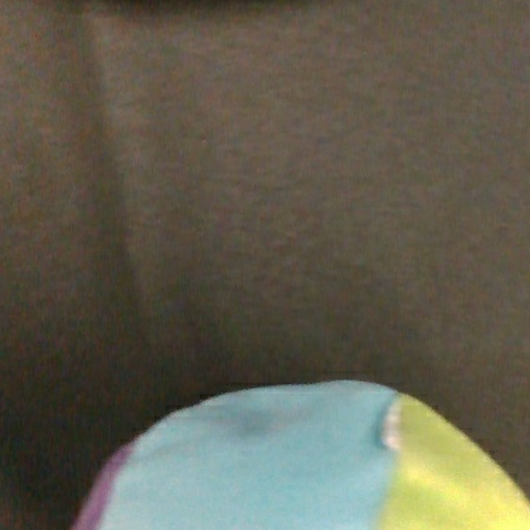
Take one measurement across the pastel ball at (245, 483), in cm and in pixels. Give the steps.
Physical size ≈ 8.5 cm
Endpoints: (95, 483), (515, 483)
Size in the image = 515 - 95 = 420 px
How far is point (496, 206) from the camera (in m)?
0.233
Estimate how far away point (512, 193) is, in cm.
23.3
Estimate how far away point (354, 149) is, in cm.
23.4
